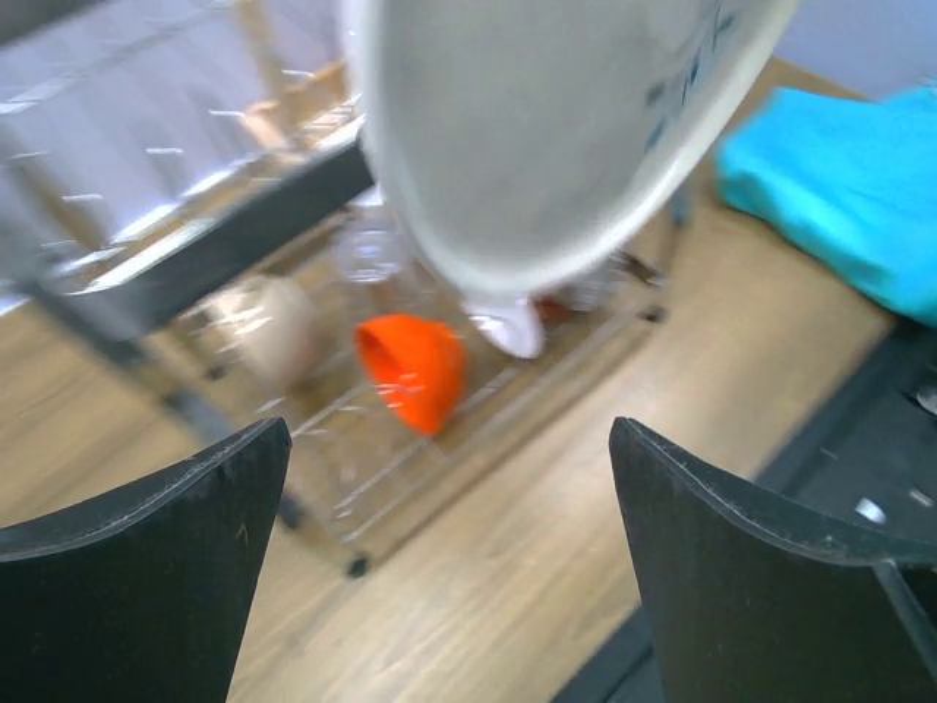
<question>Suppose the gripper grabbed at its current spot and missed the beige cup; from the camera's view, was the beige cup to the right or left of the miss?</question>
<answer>left</answer>
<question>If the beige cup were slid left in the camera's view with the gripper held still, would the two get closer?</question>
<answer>no</answer>
